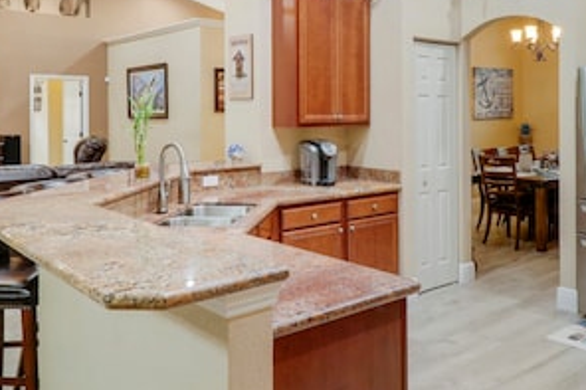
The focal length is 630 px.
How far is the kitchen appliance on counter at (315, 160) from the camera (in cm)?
469.1
